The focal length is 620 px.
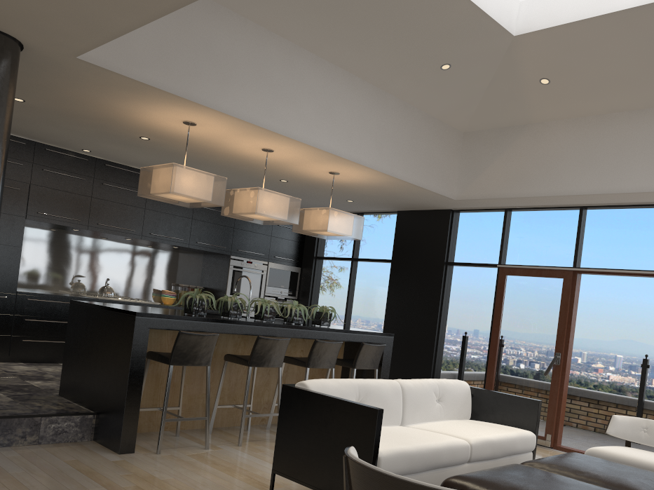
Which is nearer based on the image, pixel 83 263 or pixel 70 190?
pixel 70 190

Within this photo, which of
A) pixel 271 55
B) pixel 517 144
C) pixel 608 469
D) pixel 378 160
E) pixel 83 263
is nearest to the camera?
pixel 608 469

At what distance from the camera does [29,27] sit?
3856mm

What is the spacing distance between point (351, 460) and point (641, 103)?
519 centimetres

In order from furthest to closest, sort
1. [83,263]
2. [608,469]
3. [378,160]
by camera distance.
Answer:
[83,263] → [378,160] → [608,469]

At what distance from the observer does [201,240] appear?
8.63 meters

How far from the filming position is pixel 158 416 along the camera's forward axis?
17.5ft

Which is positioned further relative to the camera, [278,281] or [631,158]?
[278,281]

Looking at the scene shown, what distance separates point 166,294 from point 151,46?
4.77 metres

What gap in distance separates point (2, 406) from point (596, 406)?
7.26 meters

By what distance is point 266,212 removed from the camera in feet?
19.1

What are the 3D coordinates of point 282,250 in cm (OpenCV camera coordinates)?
(-70, 9, 969)

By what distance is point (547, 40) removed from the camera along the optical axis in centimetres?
578

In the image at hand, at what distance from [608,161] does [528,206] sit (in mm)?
1257

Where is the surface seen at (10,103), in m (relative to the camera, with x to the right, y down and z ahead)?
(-2.04, -0.91, 4.06)

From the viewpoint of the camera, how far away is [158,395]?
17.5 feet

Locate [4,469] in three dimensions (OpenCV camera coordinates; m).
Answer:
(-2.06, 1.43, 3.81)

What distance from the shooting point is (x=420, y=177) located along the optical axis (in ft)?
23.1

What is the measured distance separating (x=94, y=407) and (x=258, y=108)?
2.82 metres

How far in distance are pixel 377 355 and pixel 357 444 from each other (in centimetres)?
302

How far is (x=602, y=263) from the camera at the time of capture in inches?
268

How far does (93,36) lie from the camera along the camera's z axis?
3.87 meters

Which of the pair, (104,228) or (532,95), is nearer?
(532,95)
